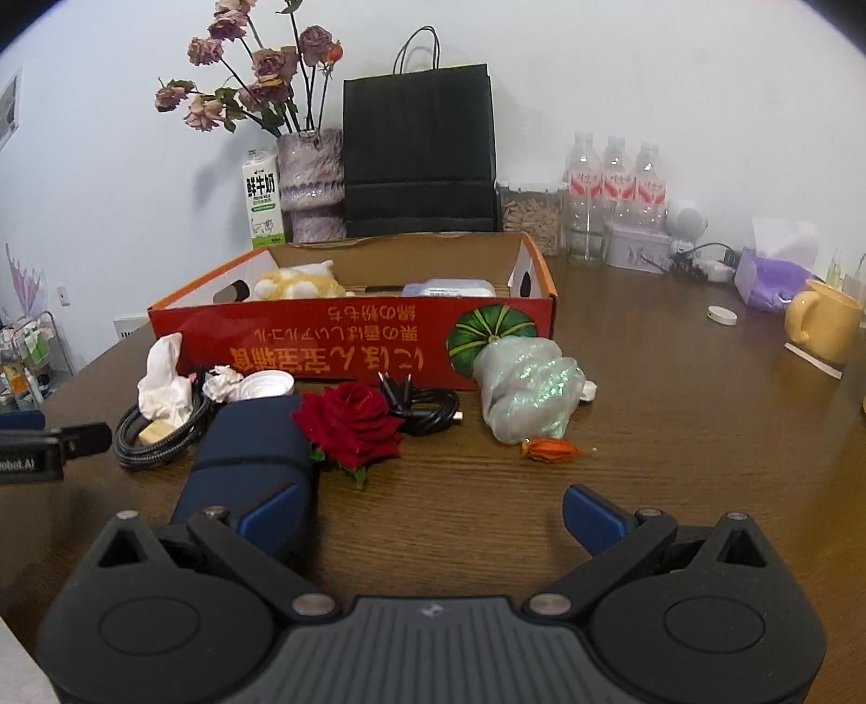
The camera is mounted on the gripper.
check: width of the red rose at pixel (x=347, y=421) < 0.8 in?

no

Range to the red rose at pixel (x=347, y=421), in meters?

0.206 m

